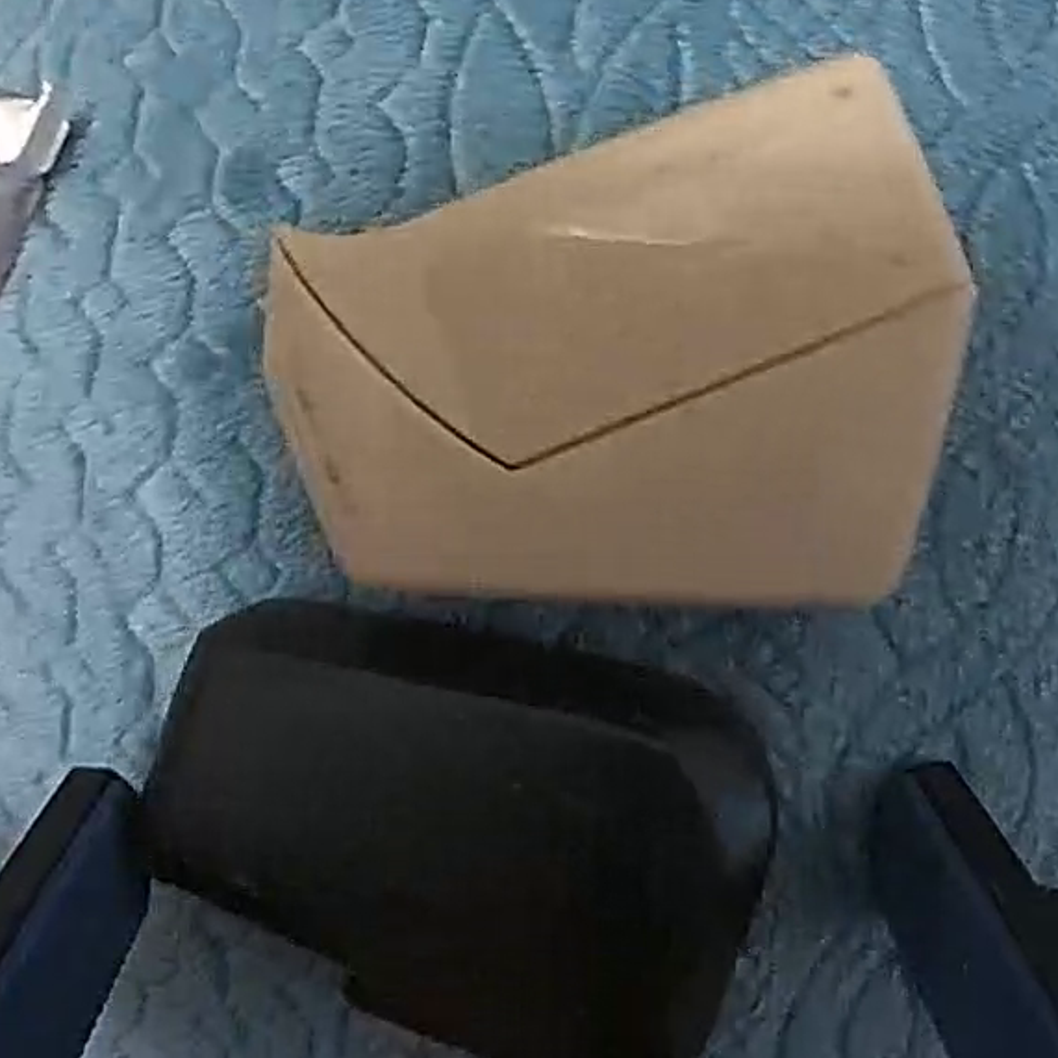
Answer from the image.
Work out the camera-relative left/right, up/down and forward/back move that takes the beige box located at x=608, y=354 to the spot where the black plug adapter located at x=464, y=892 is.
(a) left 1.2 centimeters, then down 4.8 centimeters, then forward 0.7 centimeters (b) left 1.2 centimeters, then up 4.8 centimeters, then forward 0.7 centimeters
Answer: (a)
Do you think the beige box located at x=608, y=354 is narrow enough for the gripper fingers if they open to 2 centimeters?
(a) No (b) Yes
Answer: (a)
